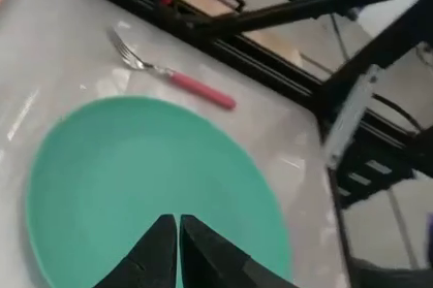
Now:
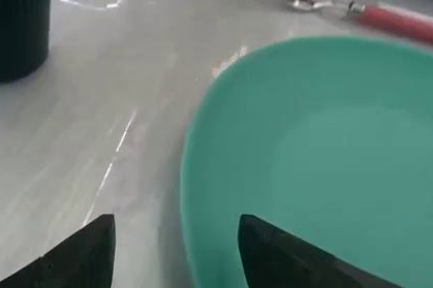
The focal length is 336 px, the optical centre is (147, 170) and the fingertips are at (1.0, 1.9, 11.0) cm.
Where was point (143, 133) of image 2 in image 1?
[18, 145]
